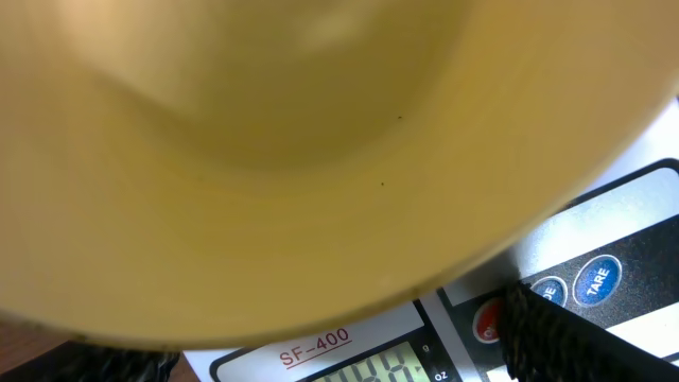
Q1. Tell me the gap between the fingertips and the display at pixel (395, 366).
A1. 25 mm

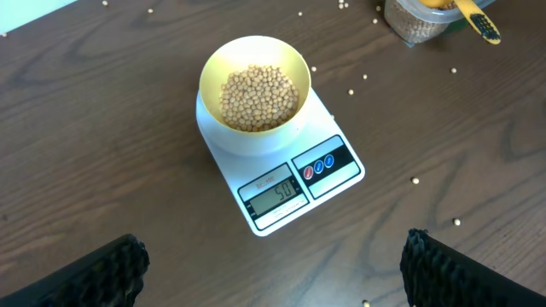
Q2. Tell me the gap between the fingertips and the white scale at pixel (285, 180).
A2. 232 mm

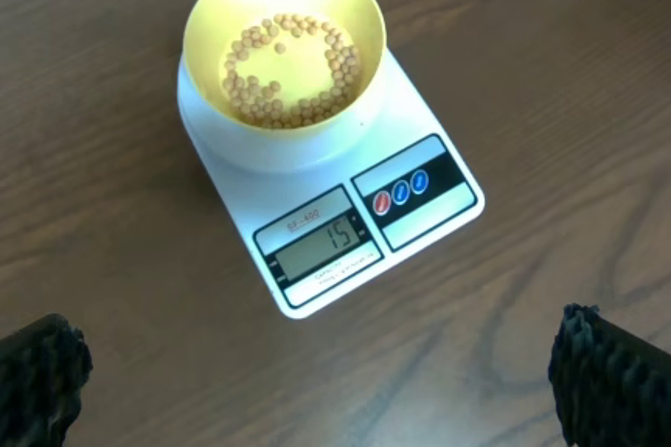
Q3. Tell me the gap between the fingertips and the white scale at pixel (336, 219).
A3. 232 mm

